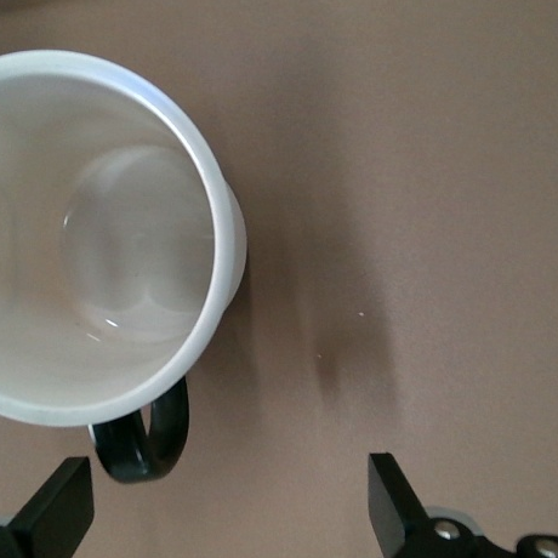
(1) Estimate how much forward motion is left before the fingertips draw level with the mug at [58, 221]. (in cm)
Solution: 5.4 centimetres.
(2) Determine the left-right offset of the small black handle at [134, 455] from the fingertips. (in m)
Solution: 0.029 metres left.
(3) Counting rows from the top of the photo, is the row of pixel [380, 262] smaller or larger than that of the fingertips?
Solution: Smaller.
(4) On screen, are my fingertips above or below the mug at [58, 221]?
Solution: Below.
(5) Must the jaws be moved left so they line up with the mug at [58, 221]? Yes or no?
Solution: Yes.
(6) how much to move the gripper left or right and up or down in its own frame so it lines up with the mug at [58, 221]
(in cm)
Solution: 7.9 centimetres left, then 8.5 centimetres up.
